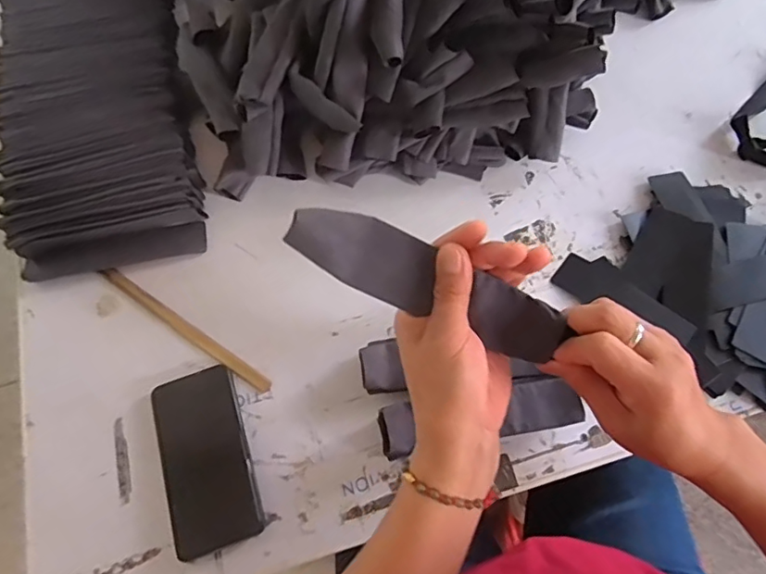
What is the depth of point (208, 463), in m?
0.511
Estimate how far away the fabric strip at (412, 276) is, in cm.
33.3
